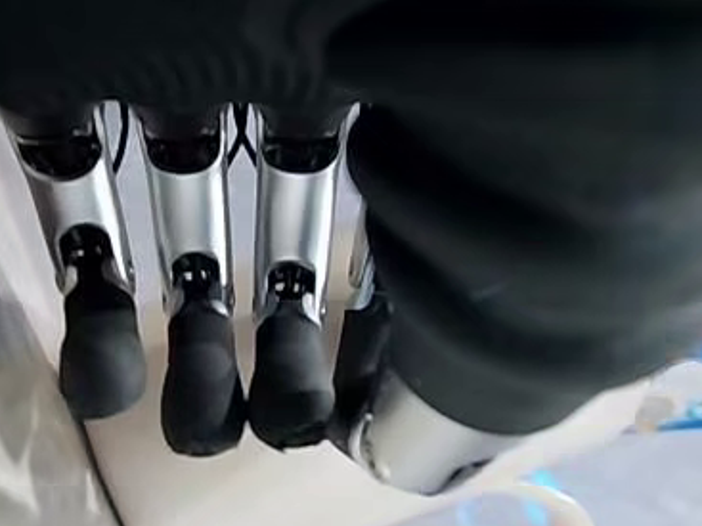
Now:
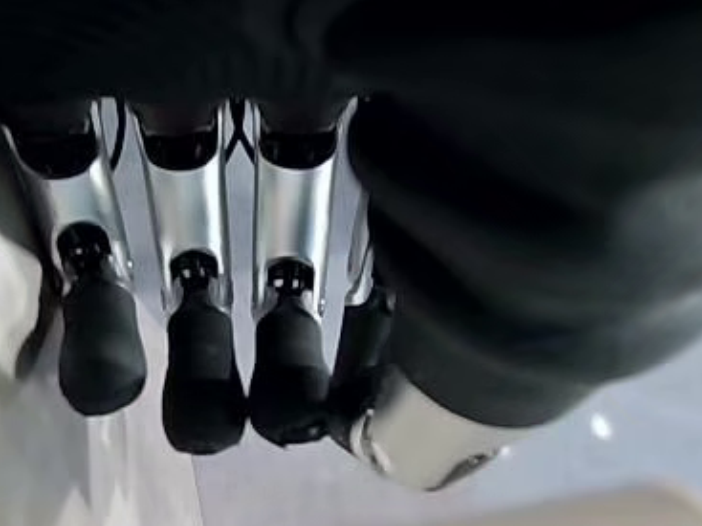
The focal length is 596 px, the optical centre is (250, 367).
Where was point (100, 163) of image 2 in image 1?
on the gripper
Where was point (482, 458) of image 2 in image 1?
on the gripper
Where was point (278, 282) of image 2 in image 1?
on the gripper
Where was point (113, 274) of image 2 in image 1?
on the gripper
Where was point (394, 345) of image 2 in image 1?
on the gripper
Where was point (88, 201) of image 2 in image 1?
on the gripper
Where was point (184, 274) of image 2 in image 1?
on the gripper
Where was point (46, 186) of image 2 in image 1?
on the gripper
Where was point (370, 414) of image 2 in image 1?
on the gripper
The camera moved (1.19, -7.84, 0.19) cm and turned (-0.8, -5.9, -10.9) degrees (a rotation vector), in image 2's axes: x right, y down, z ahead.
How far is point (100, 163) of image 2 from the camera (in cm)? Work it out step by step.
Match in image 1: it moves with the camera, so can't triangulate
Depth by eye ≈ 12.2 cm
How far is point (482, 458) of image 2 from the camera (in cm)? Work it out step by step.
Match in image 1: it moves with the camera, so can't triangulate
Depth by eye ≈ 9.8 cm
